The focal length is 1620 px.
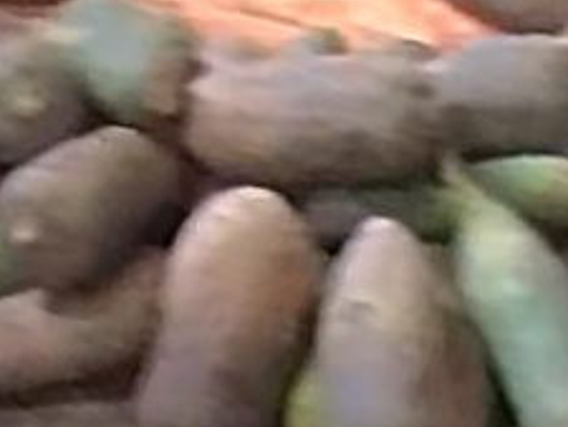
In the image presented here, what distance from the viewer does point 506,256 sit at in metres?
0.89

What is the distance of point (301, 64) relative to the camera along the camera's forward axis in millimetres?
950

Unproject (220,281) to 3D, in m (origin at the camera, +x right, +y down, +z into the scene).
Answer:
(-0.034, 0.037, 0.873)

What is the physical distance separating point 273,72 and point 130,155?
99 millimetres

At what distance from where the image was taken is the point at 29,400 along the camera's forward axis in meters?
0.93

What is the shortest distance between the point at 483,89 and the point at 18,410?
0.33 m

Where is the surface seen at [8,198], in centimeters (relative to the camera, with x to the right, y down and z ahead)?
(-15.0, -0.8, 87.6)

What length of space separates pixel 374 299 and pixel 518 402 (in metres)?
0.09

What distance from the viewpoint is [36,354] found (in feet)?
2.98

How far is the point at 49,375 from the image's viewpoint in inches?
35.94

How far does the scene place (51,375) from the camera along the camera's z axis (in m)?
0.91

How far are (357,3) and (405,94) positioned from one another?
301 mm

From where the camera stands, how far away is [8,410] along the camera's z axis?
0.92 meters

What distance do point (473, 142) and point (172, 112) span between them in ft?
0.58

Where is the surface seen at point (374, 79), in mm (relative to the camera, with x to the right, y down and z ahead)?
(50, -75, 919)

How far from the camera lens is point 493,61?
96.2cm

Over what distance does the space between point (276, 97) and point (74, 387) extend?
0.20 metres

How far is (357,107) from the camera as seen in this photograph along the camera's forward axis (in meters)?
0.91
